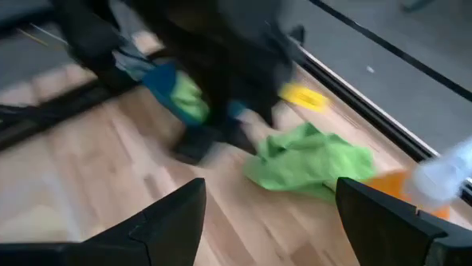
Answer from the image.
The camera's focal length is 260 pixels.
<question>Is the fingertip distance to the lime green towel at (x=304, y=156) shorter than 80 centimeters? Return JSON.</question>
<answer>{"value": true}</answer>
